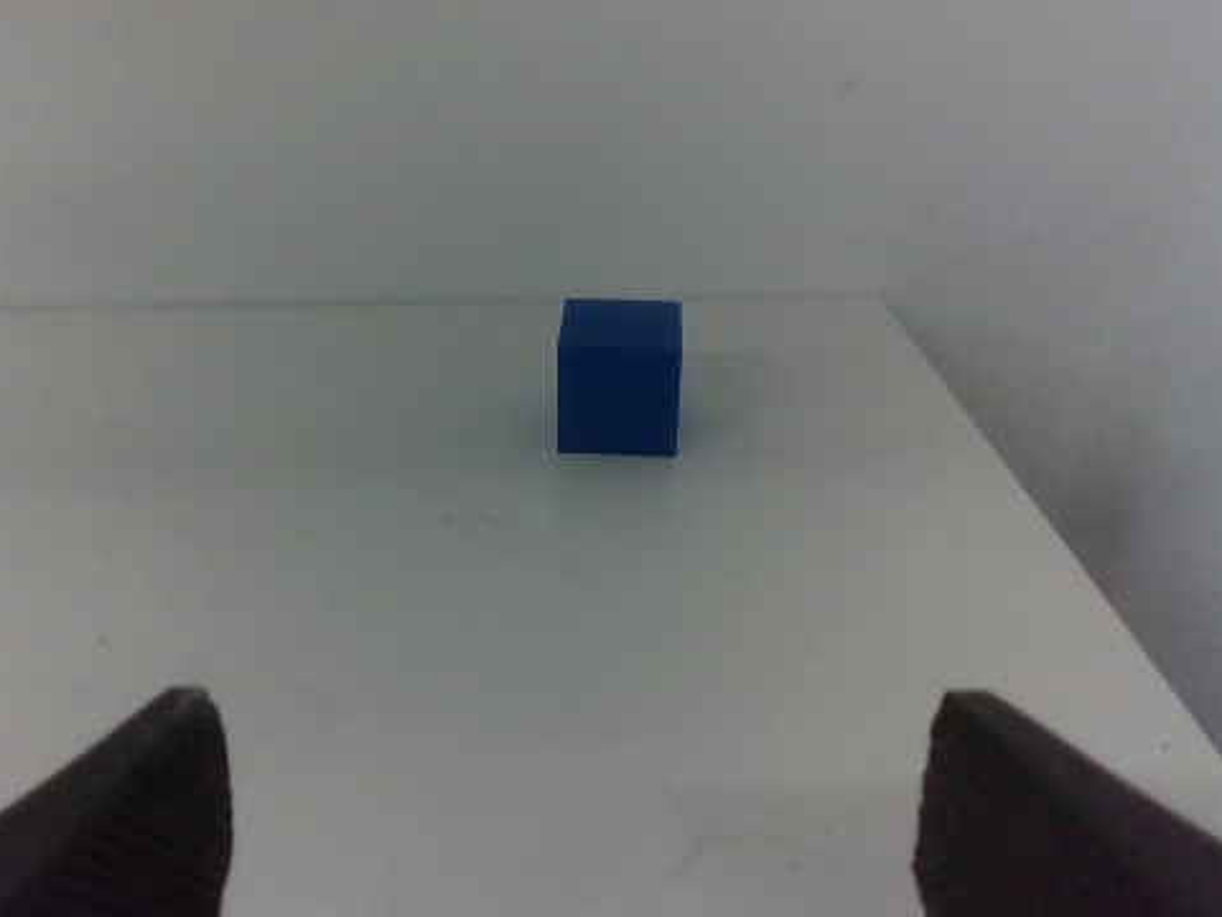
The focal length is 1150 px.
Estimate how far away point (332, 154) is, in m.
0.614
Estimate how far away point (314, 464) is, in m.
0.489
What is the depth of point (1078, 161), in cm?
60.7
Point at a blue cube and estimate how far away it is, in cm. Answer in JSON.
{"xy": [617, 332], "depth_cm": 47.5}
